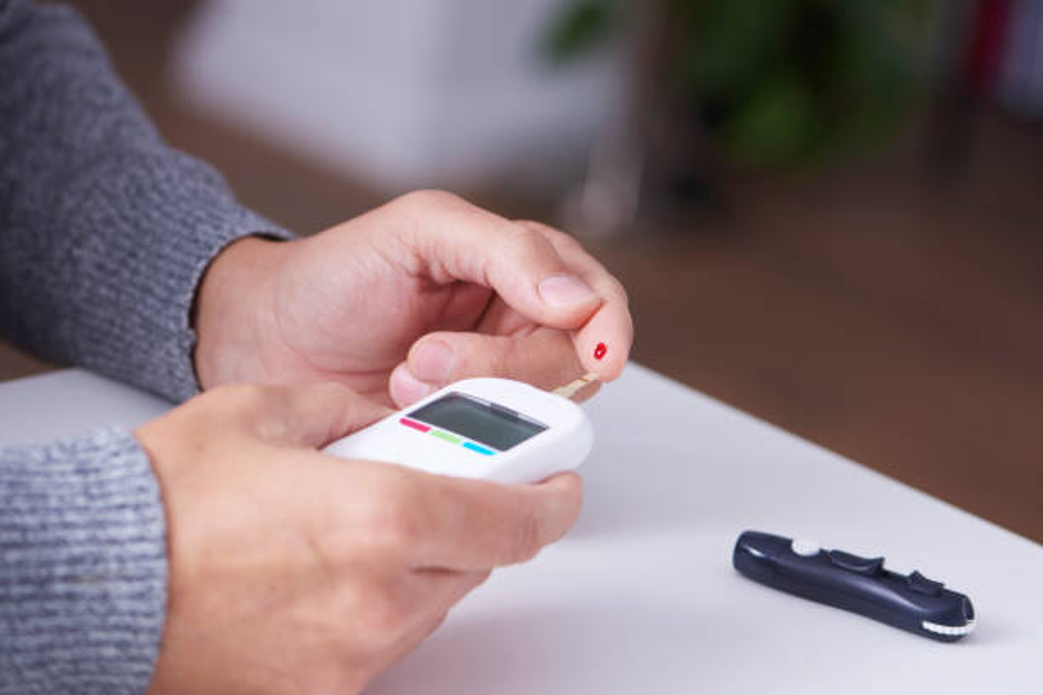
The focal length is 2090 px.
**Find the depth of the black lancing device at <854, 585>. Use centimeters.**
about 64.3 cm

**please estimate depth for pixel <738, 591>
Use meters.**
about 0.657 m

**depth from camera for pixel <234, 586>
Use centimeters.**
about 58.3 cm

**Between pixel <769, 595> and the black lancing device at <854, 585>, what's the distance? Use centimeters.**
about 2.8 cm

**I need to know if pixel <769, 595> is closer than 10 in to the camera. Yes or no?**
no

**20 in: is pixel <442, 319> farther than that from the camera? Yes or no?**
yes

